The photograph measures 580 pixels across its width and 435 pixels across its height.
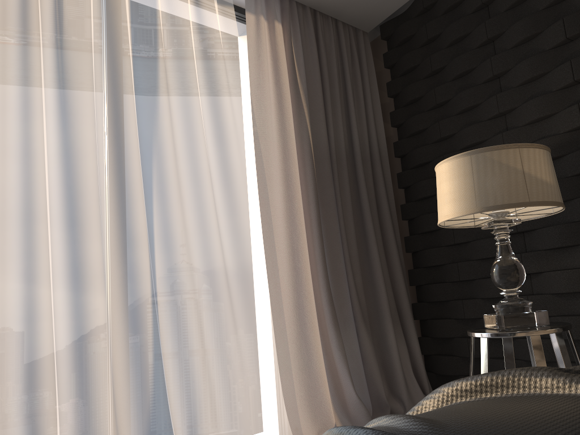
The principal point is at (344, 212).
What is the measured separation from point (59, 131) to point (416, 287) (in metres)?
2.02

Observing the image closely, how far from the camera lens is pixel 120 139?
207 centimetres

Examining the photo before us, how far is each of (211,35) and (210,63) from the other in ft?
0.46

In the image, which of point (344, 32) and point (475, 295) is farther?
point (344, 32)

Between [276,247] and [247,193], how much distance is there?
1.00 ft

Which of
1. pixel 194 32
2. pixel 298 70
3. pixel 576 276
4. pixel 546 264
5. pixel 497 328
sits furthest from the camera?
pixel 298 70

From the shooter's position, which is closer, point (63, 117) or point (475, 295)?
point (63, 117)

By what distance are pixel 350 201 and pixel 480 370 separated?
1.15 meters

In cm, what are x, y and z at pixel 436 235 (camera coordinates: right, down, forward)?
(52, 13, 285)

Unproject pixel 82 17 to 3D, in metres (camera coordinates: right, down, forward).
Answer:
(-1.06, -0.79, 2.02)

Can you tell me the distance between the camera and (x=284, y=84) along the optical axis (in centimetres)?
270

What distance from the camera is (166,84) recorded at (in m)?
2.25

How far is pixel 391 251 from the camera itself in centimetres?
298

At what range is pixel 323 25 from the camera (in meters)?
3.06

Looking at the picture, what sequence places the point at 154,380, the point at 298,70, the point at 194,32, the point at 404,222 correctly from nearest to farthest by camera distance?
the point at 154,380
the point at 194,32
the point at 298,70
the point at 404,222

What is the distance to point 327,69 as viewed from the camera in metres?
2.97

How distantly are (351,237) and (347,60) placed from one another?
112 centimetres

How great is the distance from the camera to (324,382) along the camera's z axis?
7.96ft

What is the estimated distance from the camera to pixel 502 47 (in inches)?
98.7

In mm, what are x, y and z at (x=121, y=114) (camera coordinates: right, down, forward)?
(-931, -408, 2079)

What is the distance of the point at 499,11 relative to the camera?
2518mm

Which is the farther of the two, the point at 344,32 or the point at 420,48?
the point at 344,32

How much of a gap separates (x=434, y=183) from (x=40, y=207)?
193 cm
